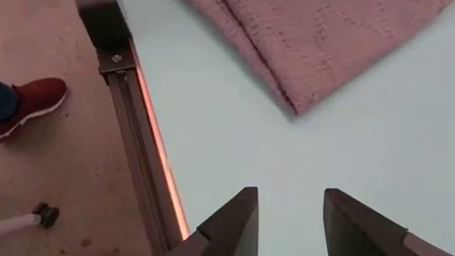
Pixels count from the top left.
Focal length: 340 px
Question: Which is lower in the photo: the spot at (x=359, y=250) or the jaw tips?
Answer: The spot at (x=359, y=250).

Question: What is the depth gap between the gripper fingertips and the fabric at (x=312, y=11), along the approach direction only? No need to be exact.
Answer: Approximately 23 cm.

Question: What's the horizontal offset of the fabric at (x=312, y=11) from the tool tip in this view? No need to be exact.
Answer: Right: 4 cm.

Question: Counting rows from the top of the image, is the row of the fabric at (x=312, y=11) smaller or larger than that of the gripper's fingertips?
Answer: Smaller.

